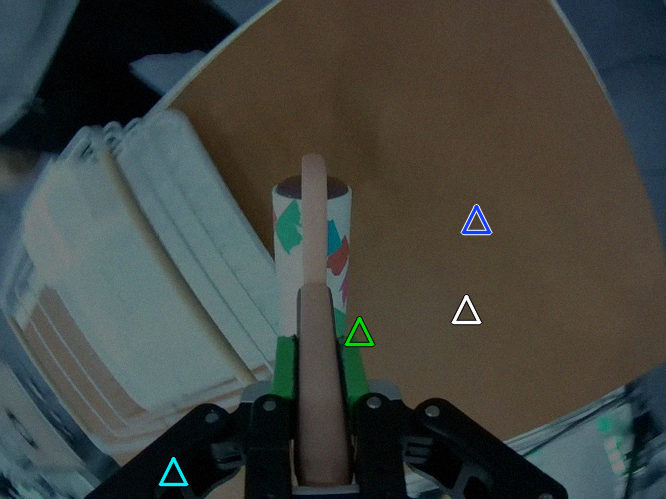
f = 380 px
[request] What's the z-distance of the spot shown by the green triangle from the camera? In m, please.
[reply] Along the camera's viewing axis, the spot shown by the green triangle is 0.441 meters out.
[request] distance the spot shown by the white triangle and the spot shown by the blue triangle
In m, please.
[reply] The actual distance between the spot shown by the white triangle and the spot shown by the blue triangle is close to 0.102 meters.
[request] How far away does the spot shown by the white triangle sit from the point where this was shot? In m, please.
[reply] The camera is separated from the spot shown by the white triangle by 0.395 meters.
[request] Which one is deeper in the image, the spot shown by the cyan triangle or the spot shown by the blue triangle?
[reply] Of the spot shown by the blue triangle and the spot shown by the cyan triangle, the more distant from the viewpoint is the spot shown by the blue triangle.
